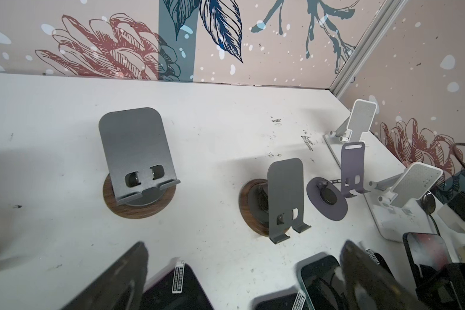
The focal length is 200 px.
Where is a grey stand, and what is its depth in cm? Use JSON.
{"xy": [132, 130], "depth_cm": 24.3}
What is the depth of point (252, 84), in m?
0.64
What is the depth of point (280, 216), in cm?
28.6
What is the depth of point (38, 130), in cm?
30.0
